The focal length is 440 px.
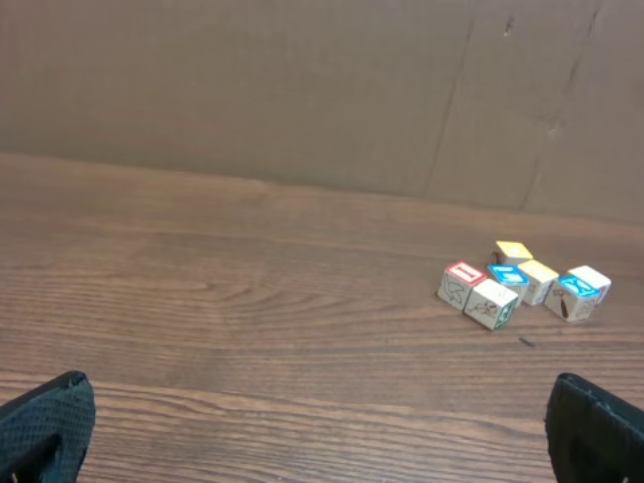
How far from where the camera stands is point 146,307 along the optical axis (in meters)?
0.36

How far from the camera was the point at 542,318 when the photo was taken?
0.41m

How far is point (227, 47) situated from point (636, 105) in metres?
0.53

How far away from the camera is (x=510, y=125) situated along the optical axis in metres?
0.57

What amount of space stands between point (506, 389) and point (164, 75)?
0.52 m

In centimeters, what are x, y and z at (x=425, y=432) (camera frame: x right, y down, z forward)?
(6.9, 12.8, 29.1)

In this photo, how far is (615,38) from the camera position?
52.3 cm

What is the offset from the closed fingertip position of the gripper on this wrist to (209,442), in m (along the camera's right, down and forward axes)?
(-0.066, 0.089, 0.169)

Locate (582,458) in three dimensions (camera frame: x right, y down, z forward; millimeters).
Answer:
(47, 39, 79)

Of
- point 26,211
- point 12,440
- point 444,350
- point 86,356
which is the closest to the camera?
point 12,440

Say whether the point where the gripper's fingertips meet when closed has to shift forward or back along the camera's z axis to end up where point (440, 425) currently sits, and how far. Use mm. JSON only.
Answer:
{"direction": "forward", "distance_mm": 201}

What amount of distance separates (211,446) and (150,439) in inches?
1.45

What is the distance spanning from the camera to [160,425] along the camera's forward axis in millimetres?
270

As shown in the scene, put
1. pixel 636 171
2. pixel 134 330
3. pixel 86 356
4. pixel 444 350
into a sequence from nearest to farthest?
pixel 86 356 < pixel 134 330 < pixel 444 350 < pixel 636 171

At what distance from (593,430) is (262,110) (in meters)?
0.55

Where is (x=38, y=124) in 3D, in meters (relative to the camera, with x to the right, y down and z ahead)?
(-0.390, -0.161, 0.586)

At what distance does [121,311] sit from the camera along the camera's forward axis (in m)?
0.35

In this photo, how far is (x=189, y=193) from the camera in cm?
55.4

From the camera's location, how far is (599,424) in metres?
0.07

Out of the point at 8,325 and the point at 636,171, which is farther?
the point at 636,171

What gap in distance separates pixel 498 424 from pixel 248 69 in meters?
0.47

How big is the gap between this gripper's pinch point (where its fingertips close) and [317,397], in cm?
22.1

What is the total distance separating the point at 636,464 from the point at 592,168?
646 mm

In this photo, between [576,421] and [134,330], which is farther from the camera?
[134,330]

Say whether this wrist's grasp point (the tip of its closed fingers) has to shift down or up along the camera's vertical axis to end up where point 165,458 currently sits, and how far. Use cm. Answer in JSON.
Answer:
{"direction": "down", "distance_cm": 9.3}

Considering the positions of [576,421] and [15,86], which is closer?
[576,421]

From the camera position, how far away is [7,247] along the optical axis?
40.8cm
